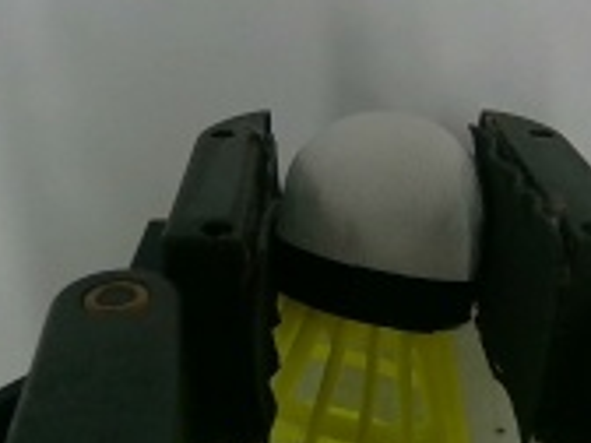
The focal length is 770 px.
- Which object has the greater depth, the surface at (x=121, y=307) or the surface at (x=36, y=297)?
- the surface at (x=36, y=297)
- Which is farther from the spot the photo was taken from, the surface at (x=153, y=321) or the surface at (x=395, y=43)?
- the surface at (x=395, y=43)
- Tell me the distance from the viewpoint to the surface at (x=388, y=68). No need to be exact.
- around 117 mm
- Estimate the real-world distance between the surface at (x=36, y=297) and the surface at (x=360, y=61). No need to be exact.
- around 73 mm
- What is the depth value of the surface at (x=110, y=244)? No need to be exact.
- around 135 mm
- How far does the surface at (x=360, y=61) lie from the point of view of this shot? No need to be exact.
- around 118 mm
